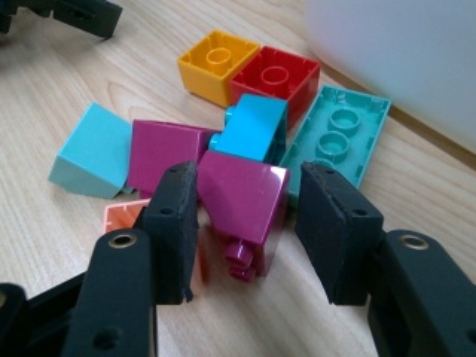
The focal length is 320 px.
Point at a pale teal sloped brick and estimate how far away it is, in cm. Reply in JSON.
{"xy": [92, 153], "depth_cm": 13.6}
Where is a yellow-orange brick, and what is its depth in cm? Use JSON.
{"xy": [216, 63], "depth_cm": 16.3}
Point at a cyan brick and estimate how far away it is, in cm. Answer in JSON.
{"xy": [253, 125], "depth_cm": 12.3}
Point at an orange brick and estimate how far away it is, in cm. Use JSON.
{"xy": [119, 216], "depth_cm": 10.3}
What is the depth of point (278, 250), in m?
0.12
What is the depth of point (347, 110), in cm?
14.6
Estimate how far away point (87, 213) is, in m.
0.15
